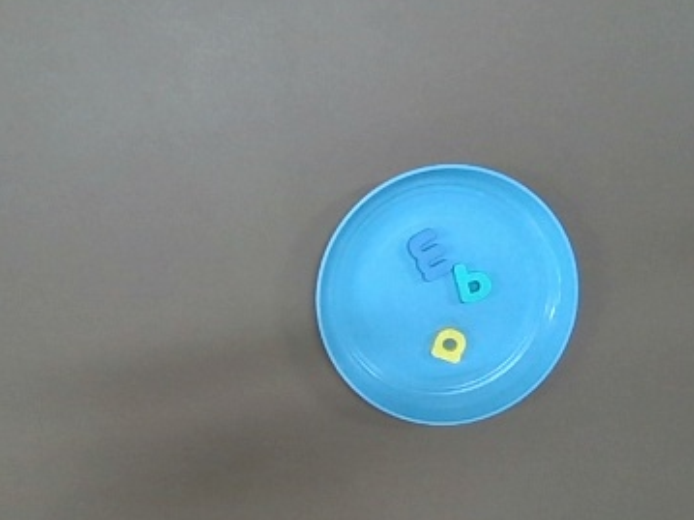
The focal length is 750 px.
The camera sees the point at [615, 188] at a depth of 596 mm.
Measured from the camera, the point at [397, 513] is 605 mm away.
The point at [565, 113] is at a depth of 584 mm.
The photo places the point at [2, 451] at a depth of 557 mm.
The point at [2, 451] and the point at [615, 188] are 516 mm apart.
